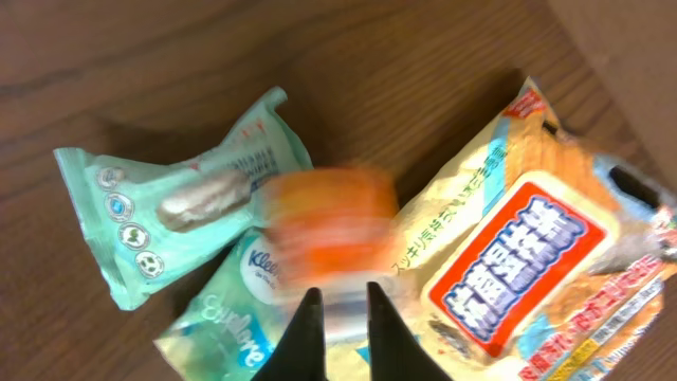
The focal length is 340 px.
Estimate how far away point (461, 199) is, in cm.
18.8
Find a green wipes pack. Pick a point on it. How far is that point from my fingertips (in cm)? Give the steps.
Where the fingertips would meet: pixel (334, 315), depth ≈ 9.5 cm
Green wipes pack: pixel (163, 213), depth ≈ 16.2 cm
Ahead = object depth - fingertip depth = 16.2 - 9.5 = 6.7 cm
Right of the fingertips ≈ -8.1 cm
Down from the fingertips ≈ -2.3 cm
Distance = sqrt(ahead^2 + right^2 + down^2) = sqrt(6.7^2 + (-8.1)^2 + (-2.3)^2) = 10.8 cm
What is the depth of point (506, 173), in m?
0.184
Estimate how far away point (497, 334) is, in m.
0.167
